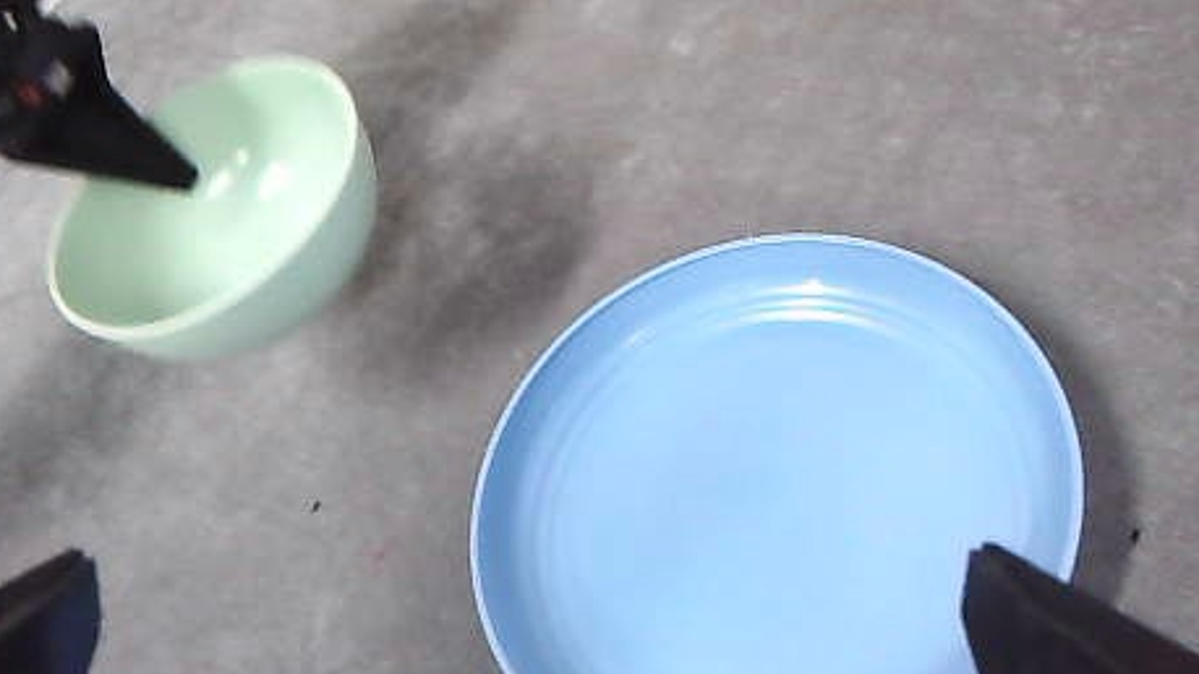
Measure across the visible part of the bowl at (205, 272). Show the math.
Physical size ≈ 12.9 cm
Opposite edges: (111, 341), (349, 95)
Size in pixels = √((349 - 111)² + (341 - 95)²) = 342 px
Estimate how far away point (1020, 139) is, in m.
0.446
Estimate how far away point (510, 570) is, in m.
0.410
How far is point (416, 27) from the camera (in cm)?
65.4
